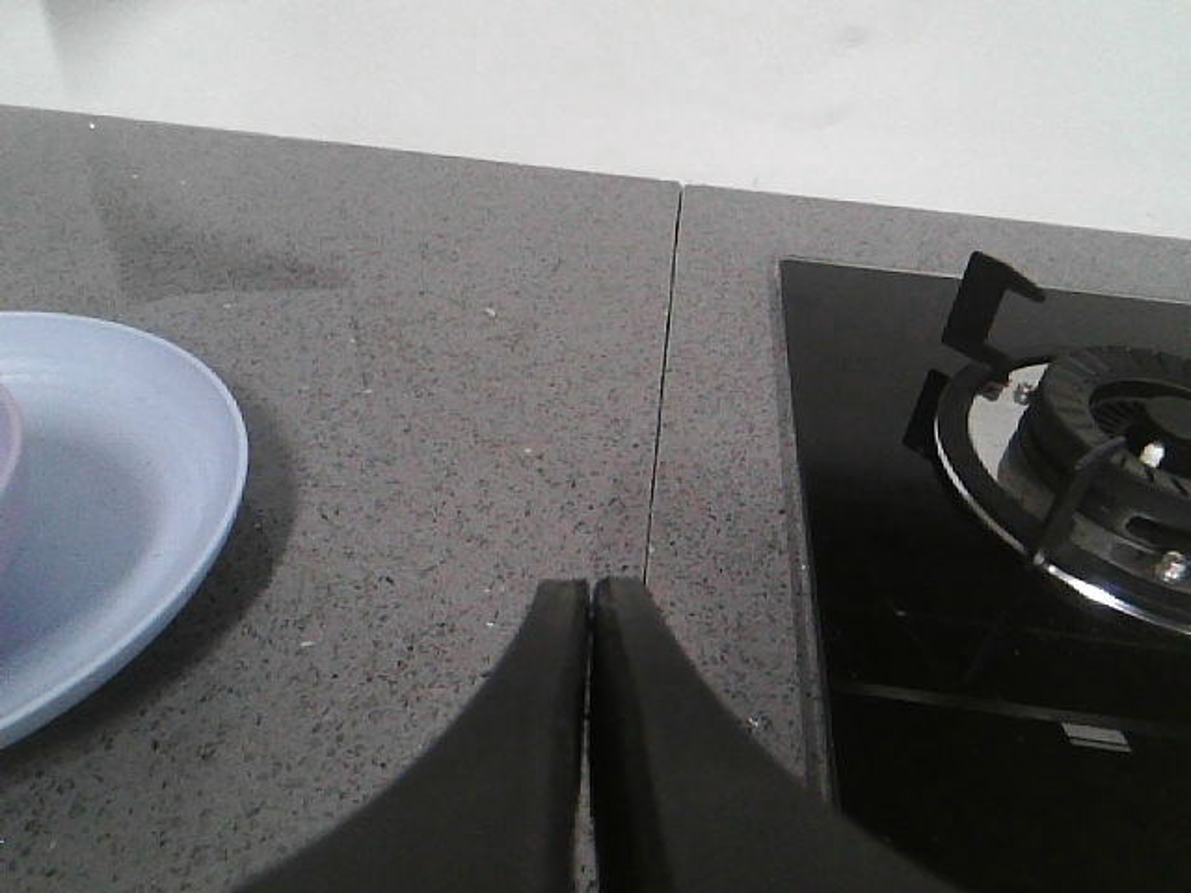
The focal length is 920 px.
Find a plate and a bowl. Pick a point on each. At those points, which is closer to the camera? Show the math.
Plate: pixel (134, 428), depth ≈ 35.1 cm
Bowl: pixel (13, 479), depth ≈ 26.2 cm
Comparison: 26.2 < 35.1
Closer: bowl
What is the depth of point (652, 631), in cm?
10.1
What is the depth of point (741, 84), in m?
0.547
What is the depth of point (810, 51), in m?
0.531
